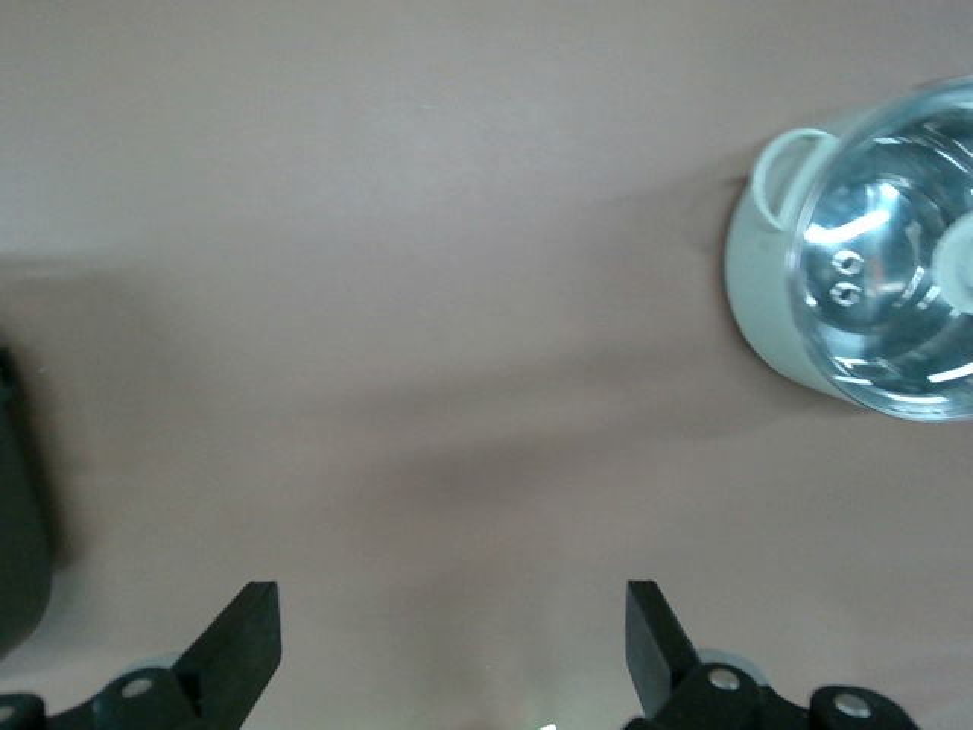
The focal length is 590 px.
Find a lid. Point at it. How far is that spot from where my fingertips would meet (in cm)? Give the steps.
Where the fingertips would meet: at (454, 594), depth: about 16.4 cm
Lid: at (879, 265), depth: about 48.7 cm
Ahead = object depth - fingertip depth = 48.7 - 16.4 = 32.3 cm
Right of the fingertips: about 33.4 cm
Down from the fingertips: about -15.1 cm
Straight-line distance = sqrt(ahead^2 + right^2 + down^2) = sqrt(32.3^2 + 33.4^2 + (-15.1)^2) = 48.9 cm
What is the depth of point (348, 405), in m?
0.572
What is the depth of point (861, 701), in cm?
9.4
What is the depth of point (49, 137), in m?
0.519
